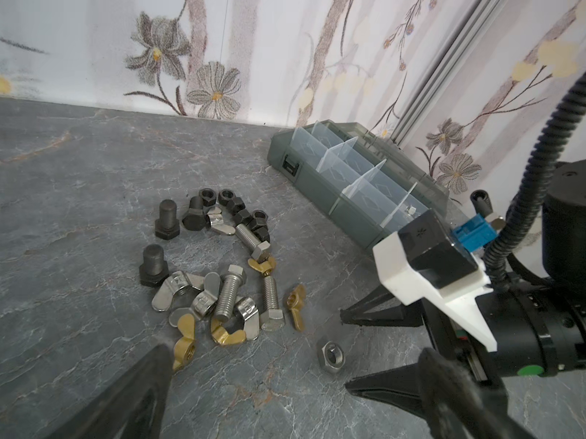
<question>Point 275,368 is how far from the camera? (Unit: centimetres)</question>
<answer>22.8 cm</answer>
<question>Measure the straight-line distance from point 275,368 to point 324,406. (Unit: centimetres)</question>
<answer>5.4 cm</answer>
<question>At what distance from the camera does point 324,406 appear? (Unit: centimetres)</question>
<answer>22.3 cm</answer>
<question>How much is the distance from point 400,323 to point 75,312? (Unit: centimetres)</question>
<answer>28.6 cm</answer>
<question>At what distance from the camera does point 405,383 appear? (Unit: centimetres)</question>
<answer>17.4 cm</answer>
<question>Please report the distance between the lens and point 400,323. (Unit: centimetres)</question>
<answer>24.1 cm</answer>
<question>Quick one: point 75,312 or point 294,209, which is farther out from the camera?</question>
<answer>Point 294,209</answer>
